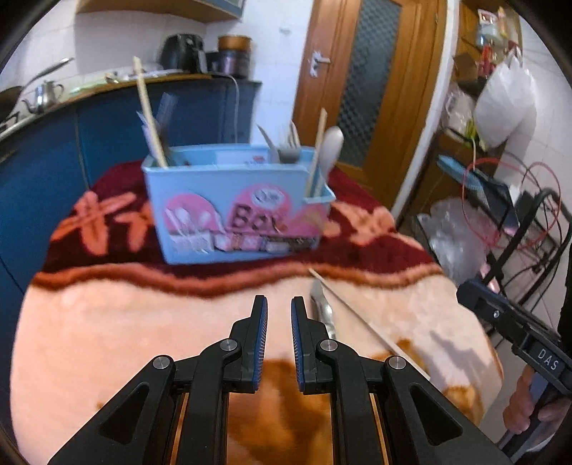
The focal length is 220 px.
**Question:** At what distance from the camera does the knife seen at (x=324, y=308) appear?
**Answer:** 19.4 centimeters

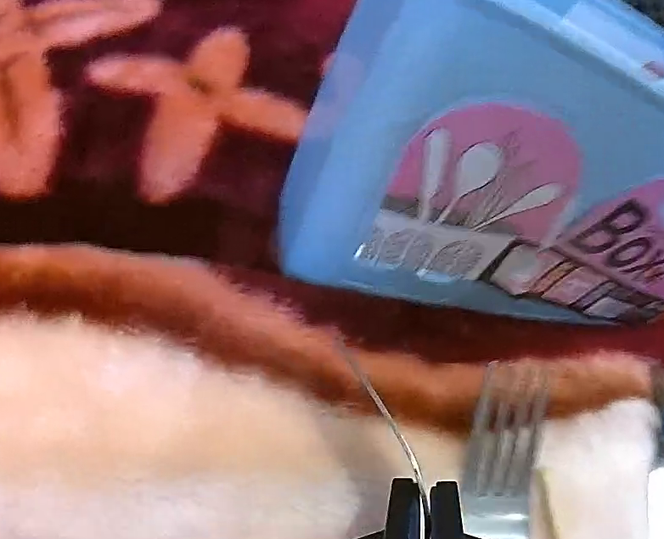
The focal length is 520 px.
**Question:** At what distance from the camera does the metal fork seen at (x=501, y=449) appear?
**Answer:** 14.9 centimeters

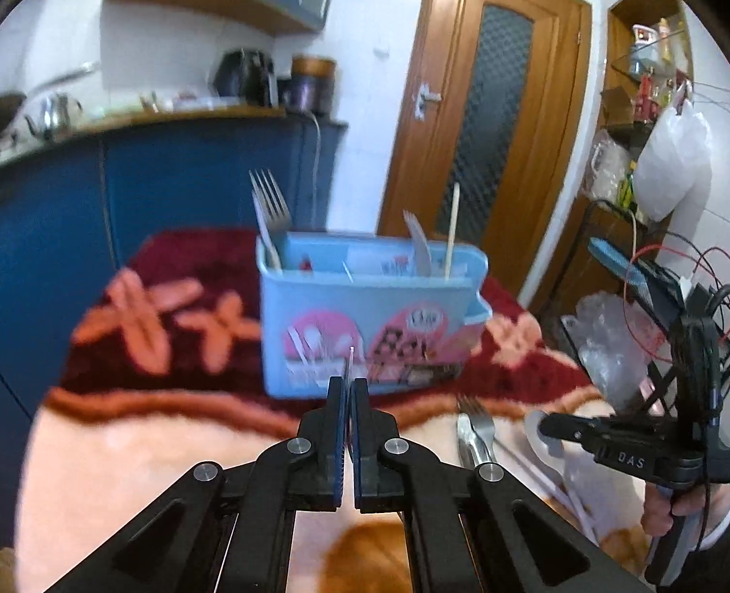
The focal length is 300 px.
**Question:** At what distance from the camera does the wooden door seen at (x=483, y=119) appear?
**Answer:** 114.5 centimeters

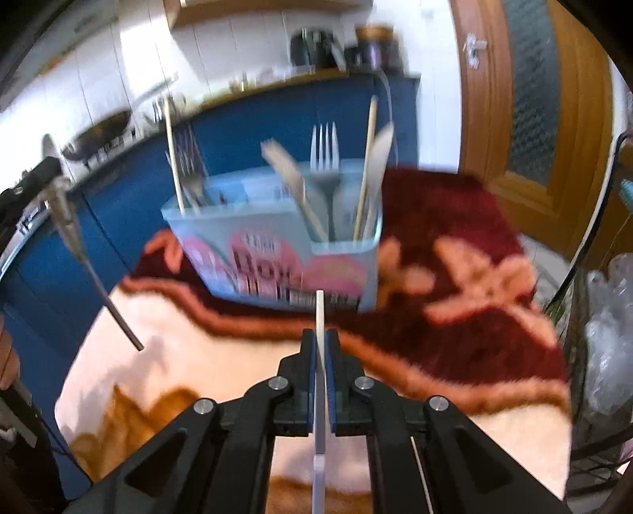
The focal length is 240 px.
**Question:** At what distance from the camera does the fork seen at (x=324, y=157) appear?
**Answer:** 18.6 centimeters

